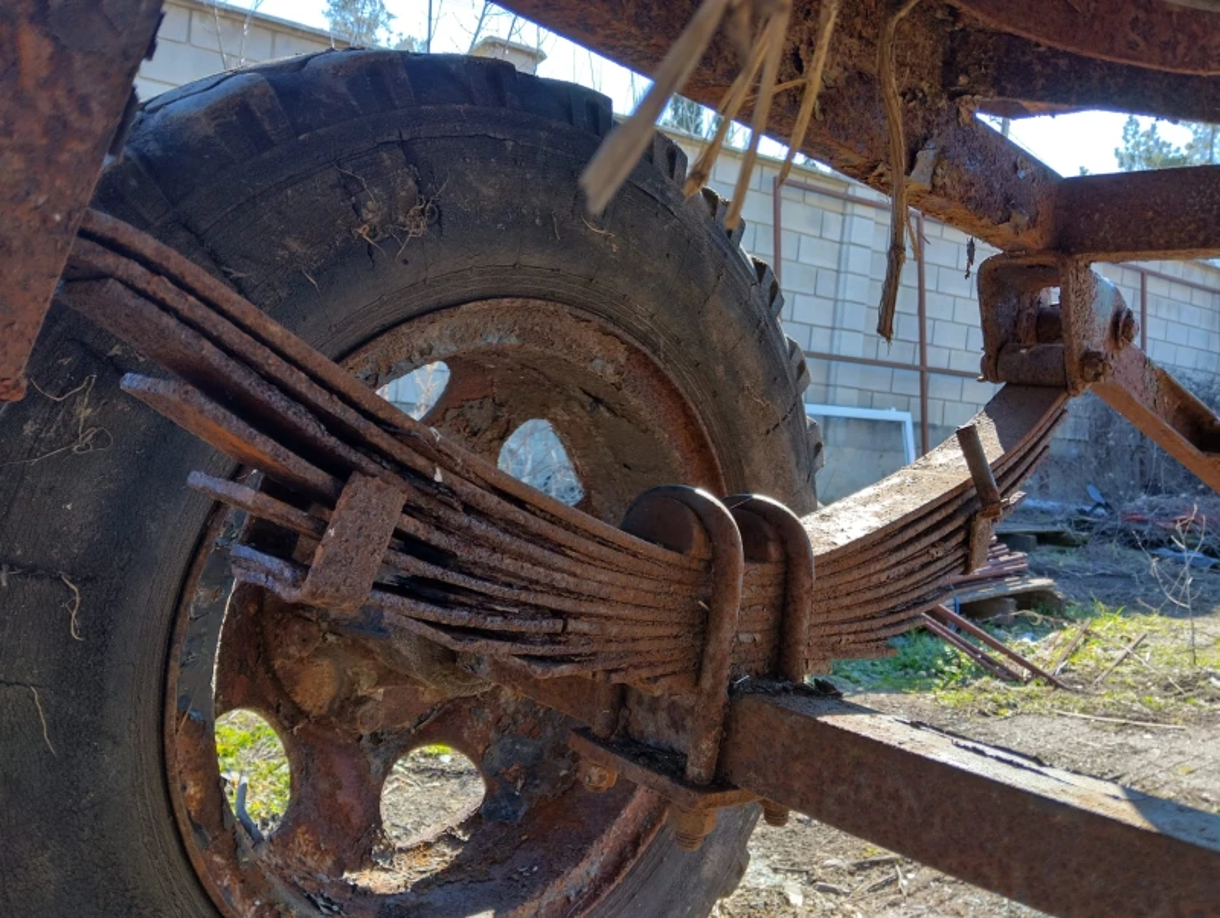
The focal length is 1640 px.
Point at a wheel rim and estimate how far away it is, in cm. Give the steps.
Location: (427, 683)
Opposite edges: (304, 908), (592, 317)
Apparent size = √((592 − 304)² + (908 − 317)²) = 657 px
Actual size ≈ 48.2 cm
Depth = focal length × actual size ÷ apparent size = 1640 × 48.2 ÷ 657 = 120.3 cm
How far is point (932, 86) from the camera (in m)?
1.13
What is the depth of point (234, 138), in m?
1.02
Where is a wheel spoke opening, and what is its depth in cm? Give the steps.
Location: (253, 770)
Opposite edges: (238, 709), (267, 834)
Apparent size = √((267 − 238)² + (834 − 709)²) = 128 px
Actual size ≈ 11.8 cm
Depth = focal length × actual size ÷ apparent size = 1640 × 11.8 ÷ 128 = 151.2 cm
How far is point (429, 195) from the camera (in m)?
1.08
